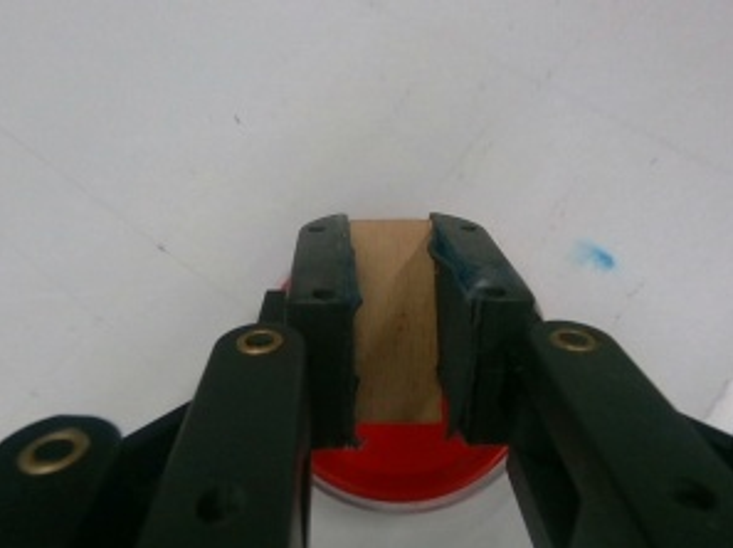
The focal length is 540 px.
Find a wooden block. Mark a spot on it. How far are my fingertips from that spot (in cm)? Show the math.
Where the fingertips would meet: pixel (384, 273), depth ≈ 10.8 cm
Wooden block: pixel (398, 391), depth ≈ 10.3 cm
Forward = object depth - fingertip depth = 10.3 - 10.8 = -0.5 cm
Right of the fingertips ≈ 0.3 cm
Down from the fingertips ≈ 2.3 cm
Distance = sqrt(forward^2 + right^2 + down^2) = sqrt((-0.5)^2 + 0.3^2 + 2.3^2) = 2.4 cm
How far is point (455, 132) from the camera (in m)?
0.180
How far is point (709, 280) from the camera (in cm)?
15.5
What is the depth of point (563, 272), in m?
0.161
